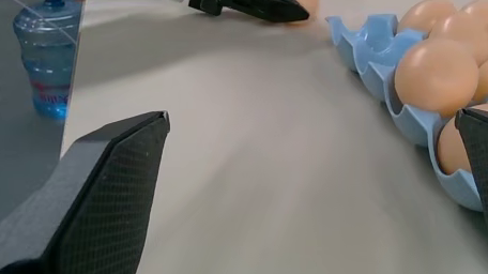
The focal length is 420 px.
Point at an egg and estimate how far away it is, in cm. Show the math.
Location: (436, 73)
Edge pixels: (400, 63), (475, 87)
Size in pixels = sqrt((475 - 400)**2 + (87 - 63)**2) = 79 px
Physical size ~ 3.9 cm
Distance = focal length * physical size / size in pixels = 420 * 3.9 / 79 = 20.7 cm
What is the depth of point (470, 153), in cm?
10.2
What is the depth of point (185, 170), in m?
0.203
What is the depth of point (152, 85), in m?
0.274
